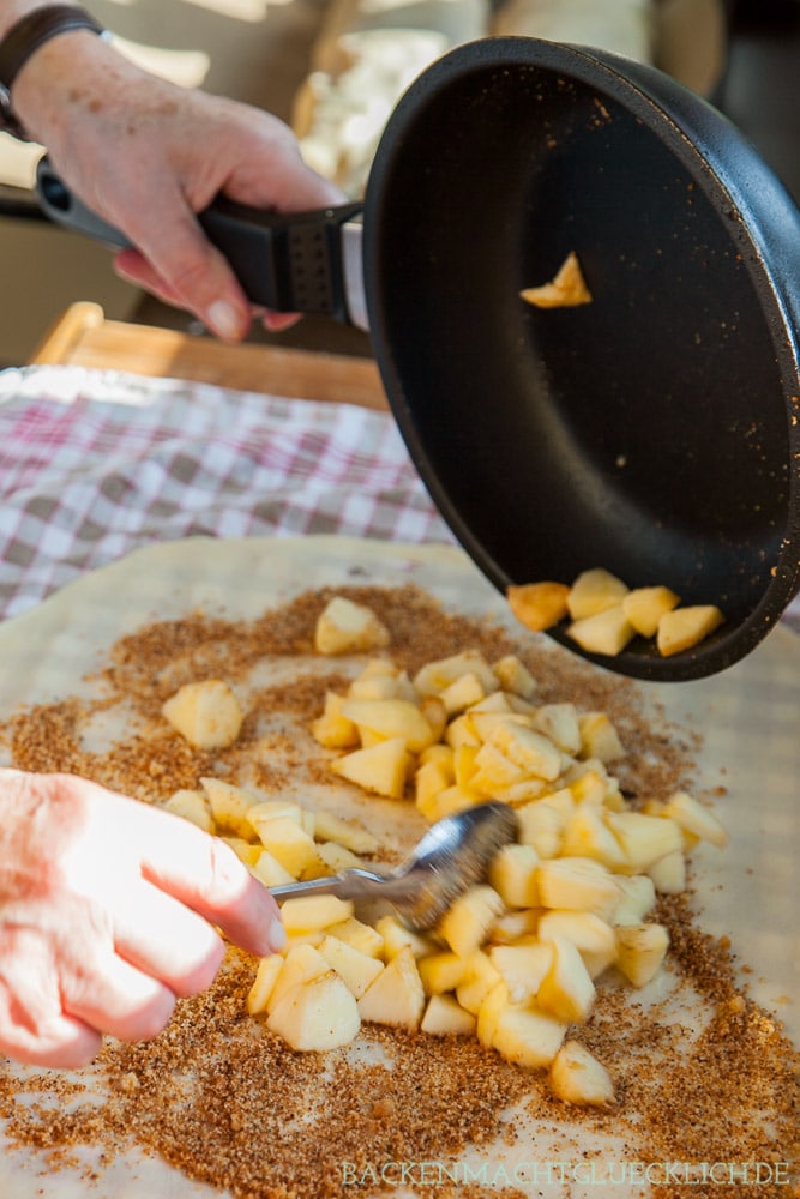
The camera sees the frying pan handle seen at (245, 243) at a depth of 947mm.
